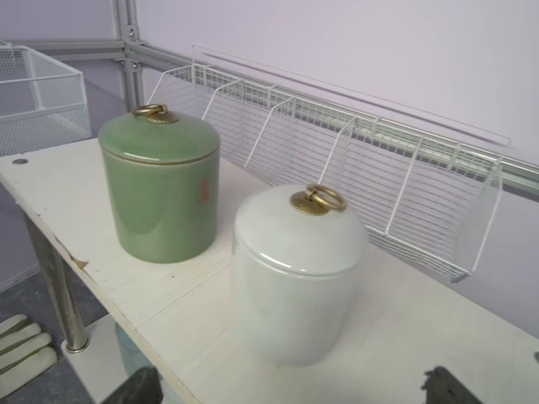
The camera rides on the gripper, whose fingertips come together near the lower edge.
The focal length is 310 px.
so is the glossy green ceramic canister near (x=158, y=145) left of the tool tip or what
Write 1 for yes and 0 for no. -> 1
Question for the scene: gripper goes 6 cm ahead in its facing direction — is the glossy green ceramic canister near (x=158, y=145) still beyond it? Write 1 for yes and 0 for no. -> 1
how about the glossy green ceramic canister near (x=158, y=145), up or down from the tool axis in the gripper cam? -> Up
